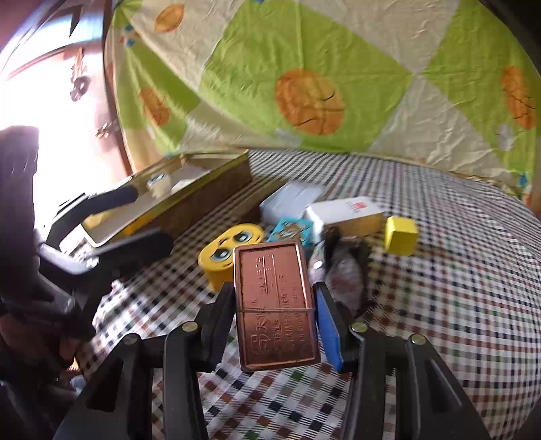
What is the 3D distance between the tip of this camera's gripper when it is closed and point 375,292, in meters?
0.087

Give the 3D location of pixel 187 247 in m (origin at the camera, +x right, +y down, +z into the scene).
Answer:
(-0.098, 0.016, 0.223)

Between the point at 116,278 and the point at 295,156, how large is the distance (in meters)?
0.433

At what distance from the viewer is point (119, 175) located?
2.510 feet

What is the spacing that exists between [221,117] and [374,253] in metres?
0.519

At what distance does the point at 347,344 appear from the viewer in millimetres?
70

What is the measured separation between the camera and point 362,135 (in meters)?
0.376

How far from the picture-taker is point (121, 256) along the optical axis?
3.33 inches

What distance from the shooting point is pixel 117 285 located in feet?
0.586

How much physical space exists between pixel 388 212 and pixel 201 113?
1.805 feet

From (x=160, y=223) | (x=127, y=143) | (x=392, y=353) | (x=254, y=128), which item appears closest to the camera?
(x=392, y=353)

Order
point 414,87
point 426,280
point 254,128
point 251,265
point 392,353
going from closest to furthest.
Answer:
point 392,353 → point 251,265 → point 426,280 → point 414,87 → point 254,128

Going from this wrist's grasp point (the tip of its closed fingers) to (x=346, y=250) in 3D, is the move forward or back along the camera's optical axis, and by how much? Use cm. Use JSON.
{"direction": "forward", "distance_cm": 2.4}

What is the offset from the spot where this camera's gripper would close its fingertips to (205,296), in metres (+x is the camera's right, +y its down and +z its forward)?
(-0.060, 0.018, 0.038)

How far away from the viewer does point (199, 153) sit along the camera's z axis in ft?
1.338

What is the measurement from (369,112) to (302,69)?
0.166 metres

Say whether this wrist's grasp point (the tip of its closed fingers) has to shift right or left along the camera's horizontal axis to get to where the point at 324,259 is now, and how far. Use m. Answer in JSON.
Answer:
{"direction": "right", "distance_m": 0.036}

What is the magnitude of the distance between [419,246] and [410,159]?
0.940 feet

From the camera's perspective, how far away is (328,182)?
0.326 m

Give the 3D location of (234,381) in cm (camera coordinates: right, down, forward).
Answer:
(-2.5, 9.5, 10.8)

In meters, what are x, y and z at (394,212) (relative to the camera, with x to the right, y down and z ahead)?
(0.161, -0.028, 0.241)

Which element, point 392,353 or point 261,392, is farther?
point 261,392

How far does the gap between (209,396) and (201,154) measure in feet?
1.398

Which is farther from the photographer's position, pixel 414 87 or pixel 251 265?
pixel 414 87

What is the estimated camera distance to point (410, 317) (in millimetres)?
126

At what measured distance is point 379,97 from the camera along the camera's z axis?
1.018 feet

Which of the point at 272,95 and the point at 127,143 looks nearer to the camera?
the point at 272,95
